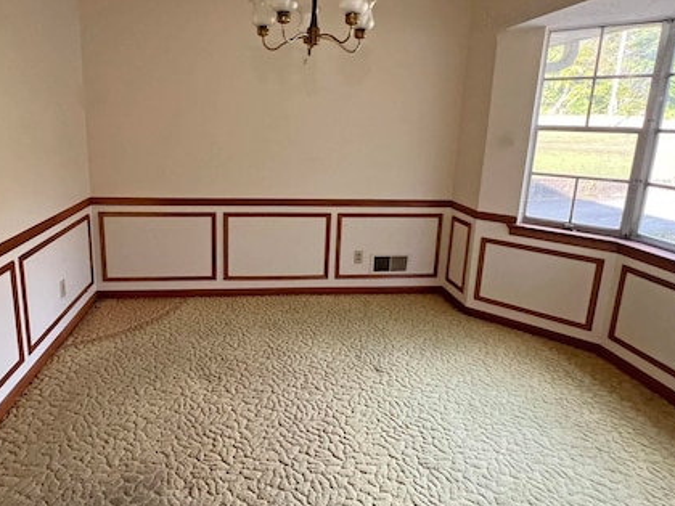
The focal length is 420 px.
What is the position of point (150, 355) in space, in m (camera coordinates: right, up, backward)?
(-1.24, -0.66, -2.71)

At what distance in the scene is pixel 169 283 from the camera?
3523 millimetres

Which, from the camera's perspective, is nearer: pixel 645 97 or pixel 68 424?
pixel 68 424

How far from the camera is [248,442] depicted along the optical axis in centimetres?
214

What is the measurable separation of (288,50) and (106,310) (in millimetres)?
2525

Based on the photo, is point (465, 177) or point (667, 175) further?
point (465, 177)

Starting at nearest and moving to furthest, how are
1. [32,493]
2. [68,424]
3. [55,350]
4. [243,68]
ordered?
[32,493] < [68,424] < [55,350] < [243,68]

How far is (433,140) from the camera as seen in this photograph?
3640 mm

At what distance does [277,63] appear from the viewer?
316cm

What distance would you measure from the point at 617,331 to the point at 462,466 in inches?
65.4

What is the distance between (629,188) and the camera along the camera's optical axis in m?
3.08

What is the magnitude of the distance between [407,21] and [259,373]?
287 centimetres

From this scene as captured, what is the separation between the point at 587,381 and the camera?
9.58 ft

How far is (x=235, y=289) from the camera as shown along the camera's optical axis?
3666 millimetres

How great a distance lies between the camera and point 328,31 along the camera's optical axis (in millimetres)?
3187

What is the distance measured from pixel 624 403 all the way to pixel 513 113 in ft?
6.41

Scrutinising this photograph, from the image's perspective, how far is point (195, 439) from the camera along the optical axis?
2.11m

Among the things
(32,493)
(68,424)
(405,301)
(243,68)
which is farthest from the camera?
(405,301)

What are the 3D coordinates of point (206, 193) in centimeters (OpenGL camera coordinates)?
(-111, 51, -337)

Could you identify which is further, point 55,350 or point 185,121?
point 185,121

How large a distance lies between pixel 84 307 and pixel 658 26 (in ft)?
14.4

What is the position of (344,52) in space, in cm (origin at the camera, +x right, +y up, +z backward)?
(4, 163, -325)

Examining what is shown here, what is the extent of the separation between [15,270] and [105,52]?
1.78 metres
